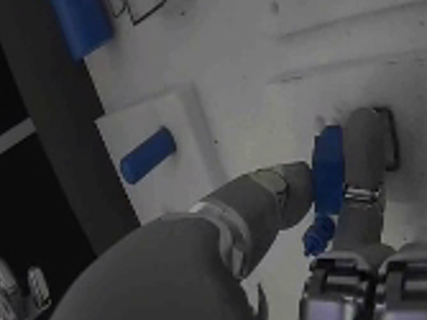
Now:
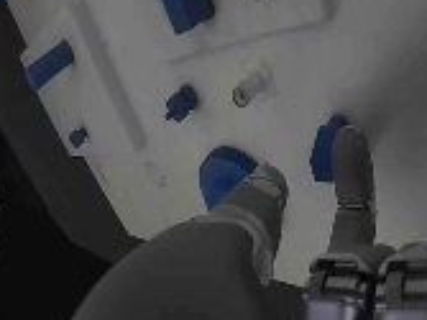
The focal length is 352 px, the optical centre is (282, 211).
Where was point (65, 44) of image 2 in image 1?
[165, 132]
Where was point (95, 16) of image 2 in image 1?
[210, 111]
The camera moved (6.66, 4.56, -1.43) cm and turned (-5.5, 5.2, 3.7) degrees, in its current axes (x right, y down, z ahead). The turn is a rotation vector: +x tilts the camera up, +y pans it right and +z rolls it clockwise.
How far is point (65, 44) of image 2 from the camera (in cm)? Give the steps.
In image 1: (165, 132)
Lens distortion: too large to triangulate
Depth by eye ≈ 22.9 cm
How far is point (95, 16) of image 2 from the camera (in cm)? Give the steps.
In image 1: (210, 111)
Lens distortion: too large to triangulate
Depth by eye ≈ 21.6 cm
